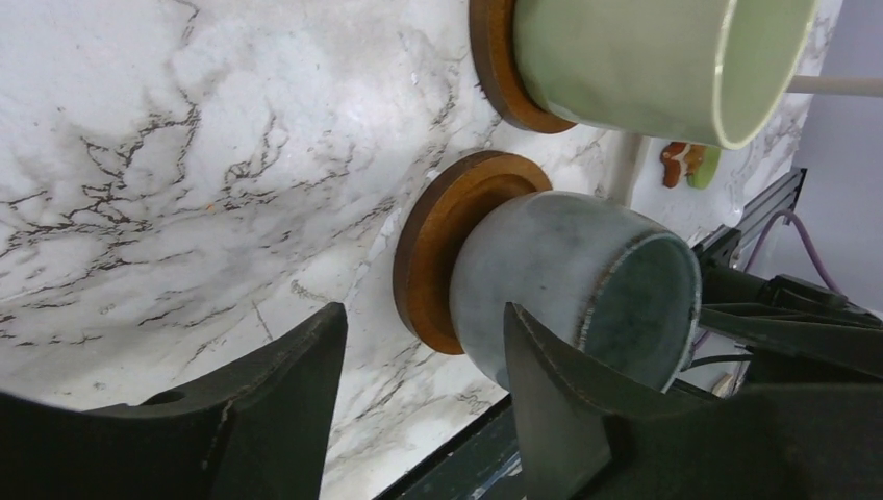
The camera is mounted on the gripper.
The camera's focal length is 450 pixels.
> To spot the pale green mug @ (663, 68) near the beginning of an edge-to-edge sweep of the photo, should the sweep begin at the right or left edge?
right
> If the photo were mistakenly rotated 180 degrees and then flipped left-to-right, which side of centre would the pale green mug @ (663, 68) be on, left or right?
right
